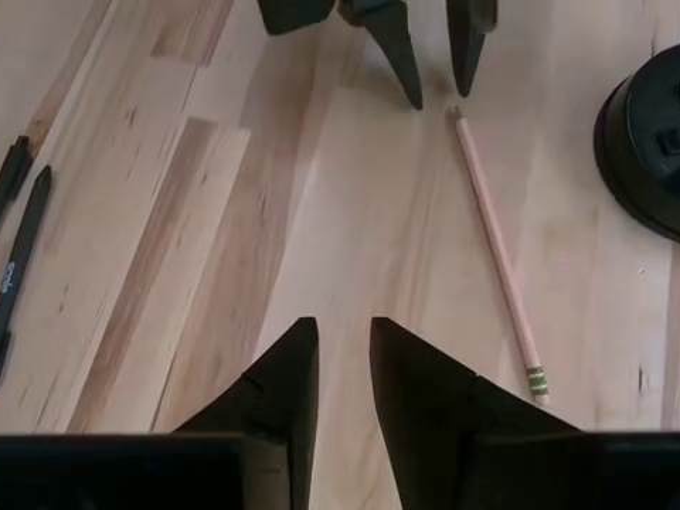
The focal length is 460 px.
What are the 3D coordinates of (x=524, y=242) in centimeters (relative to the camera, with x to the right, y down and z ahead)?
(11.2, -0.7, 28.9)

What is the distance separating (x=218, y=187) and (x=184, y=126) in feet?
0.17

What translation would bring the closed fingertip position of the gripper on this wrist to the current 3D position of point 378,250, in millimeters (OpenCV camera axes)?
(22, -22, 176)

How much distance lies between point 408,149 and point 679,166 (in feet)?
0.50

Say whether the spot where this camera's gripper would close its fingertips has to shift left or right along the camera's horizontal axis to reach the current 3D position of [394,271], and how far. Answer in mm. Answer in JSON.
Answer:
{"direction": "right", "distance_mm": 31}

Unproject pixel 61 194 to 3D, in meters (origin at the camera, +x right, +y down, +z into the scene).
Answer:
(-0.180, -0.039, 0.281)

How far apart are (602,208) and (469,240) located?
0.09m

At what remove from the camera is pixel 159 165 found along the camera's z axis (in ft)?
0.95

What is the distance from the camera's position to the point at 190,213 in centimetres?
28.5

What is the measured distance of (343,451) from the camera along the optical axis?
25.1 centimetres

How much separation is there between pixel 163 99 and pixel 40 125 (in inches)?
3.35

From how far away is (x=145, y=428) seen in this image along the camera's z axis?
0.25 metres

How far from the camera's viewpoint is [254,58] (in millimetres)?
316

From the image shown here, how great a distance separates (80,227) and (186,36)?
0.508 feet

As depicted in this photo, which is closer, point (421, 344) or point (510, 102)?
point (421, 344)

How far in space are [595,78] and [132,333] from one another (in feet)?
1.13

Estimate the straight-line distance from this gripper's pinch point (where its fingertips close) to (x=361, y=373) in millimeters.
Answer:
163

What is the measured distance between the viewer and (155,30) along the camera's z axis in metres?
0.32

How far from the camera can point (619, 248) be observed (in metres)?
0.29

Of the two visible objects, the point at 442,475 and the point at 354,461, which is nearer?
the point at 442,475

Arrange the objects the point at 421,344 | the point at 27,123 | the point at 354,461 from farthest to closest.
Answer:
the point at 27,123
the point at 354,461
the point at 421,344

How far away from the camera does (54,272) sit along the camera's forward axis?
26.8 centimetres

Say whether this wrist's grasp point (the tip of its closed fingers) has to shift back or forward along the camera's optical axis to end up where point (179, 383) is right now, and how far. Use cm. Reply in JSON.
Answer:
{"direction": "forward", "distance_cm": 14.6}

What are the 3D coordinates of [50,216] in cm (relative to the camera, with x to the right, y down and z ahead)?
(-18.5, -2.5, 27.7)

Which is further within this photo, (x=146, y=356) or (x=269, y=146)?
(x=269, y=146)

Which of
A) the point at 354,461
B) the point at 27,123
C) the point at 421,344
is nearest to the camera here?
the point at 421,344

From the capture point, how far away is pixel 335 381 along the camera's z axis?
0.26 metres
